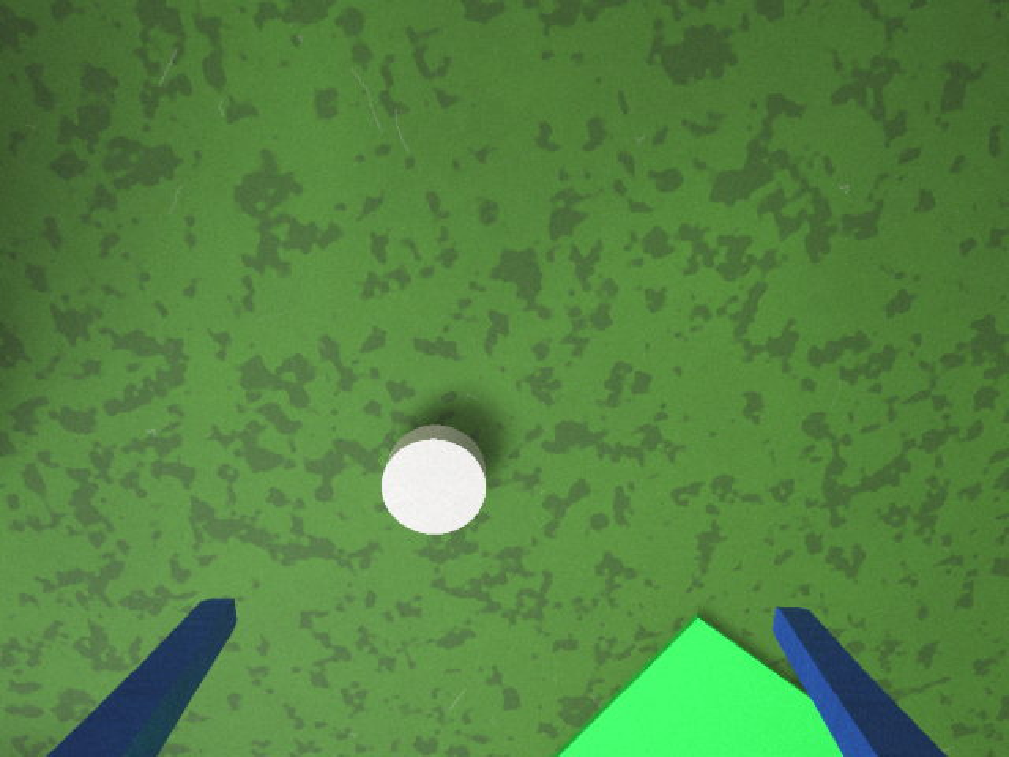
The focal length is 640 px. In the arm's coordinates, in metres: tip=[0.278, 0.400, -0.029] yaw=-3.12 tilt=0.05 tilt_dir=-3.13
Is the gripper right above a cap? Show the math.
Cap: at (434, 480)
Going straight down, the gripper lands at: (496, 474)
Offset right in the image ~ -0.017 m
Offset up in the image ~ 0.004 m
Image right, in the arm's axes = (cos(yaw), sin(yaw)) = (cos(-3.12), sin(-3.12)) = (-1.000, -0.022)
Image up, in the arm's axes = (-sin(yaw), cos(yaw)) = (0.022, -1.000)
Move = offset right * image right + offset up * image up = -0.017 * (-1.000, -0.022) + 0.004 * (0.022, -1.000) = (0.017, -0.004) m
New position = tip + move = (0.278, 0.400) + (0.017, -0.004) = (0.295, 0.396) m
Length of the move = sqrt(0.017**2 + (-0.004)**2) = 0.017 m
Lined up (within 0.02 m)? 0.017 < 0.02, so yes
